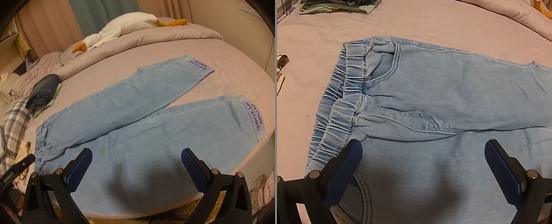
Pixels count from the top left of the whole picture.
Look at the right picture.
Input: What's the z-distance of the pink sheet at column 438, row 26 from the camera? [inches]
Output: 13.8 inches
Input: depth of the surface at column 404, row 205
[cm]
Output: 16.0 centimetres
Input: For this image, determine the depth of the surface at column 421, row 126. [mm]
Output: 199 millimetres
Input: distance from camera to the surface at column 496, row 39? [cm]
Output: 37.4 centimetres
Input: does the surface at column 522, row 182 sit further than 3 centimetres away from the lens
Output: yes
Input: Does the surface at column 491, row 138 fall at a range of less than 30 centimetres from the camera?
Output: yes
